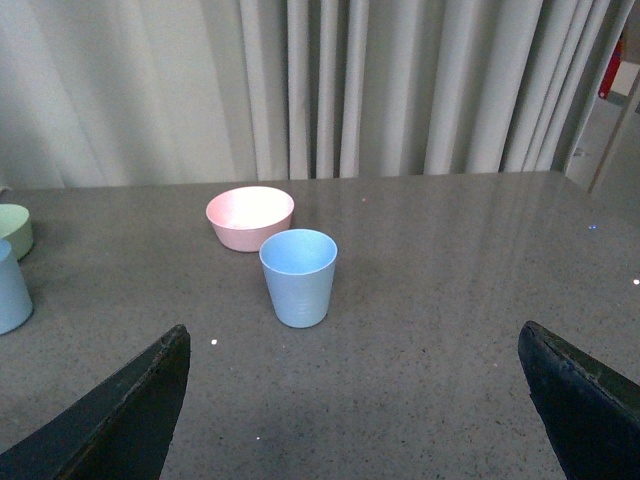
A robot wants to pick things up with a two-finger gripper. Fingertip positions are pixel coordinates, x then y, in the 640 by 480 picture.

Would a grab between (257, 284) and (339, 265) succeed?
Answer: Yes

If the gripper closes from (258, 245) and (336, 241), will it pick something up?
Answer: No

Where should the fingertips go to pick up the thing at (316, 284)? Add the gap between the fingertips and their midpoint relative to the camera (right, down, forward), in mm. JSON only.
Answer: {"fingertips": [[255, 274], [342, 270]], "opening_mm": 90, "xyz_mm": [-22, 29, 414]}

